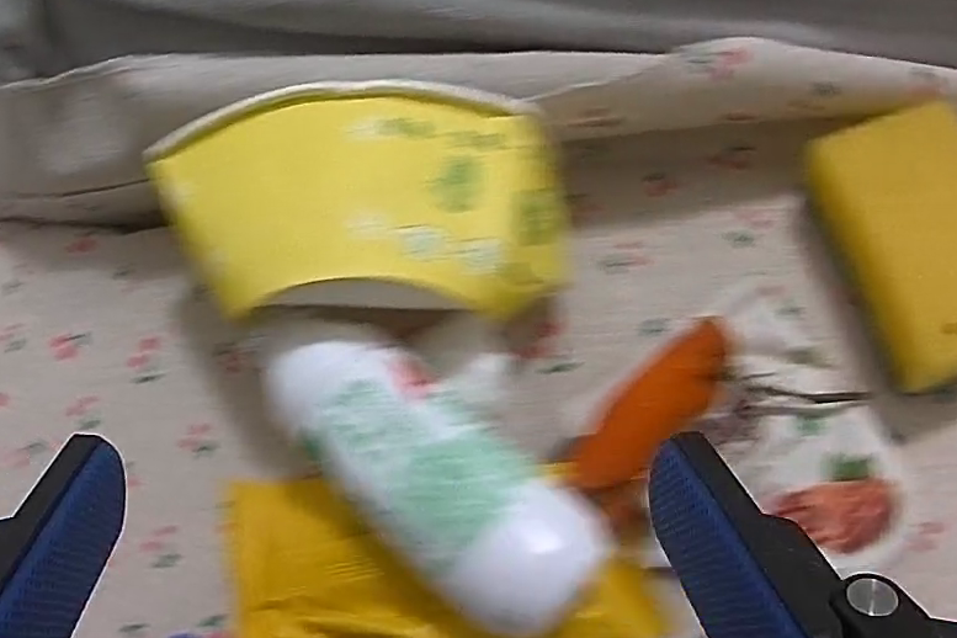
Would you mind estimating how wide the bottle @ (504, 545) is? 1.5 inches.
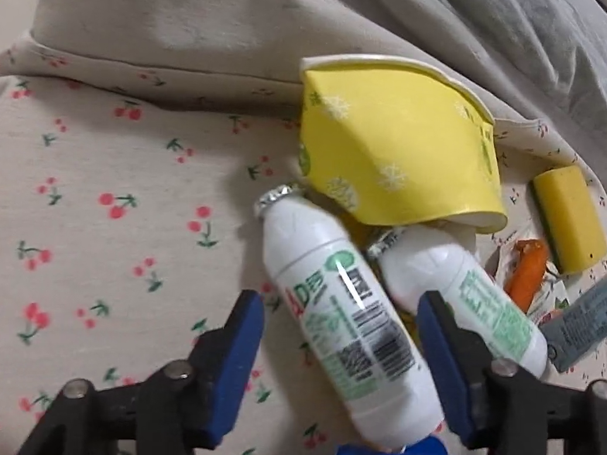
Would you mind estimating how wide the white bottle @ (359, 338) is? 1.3 inches.
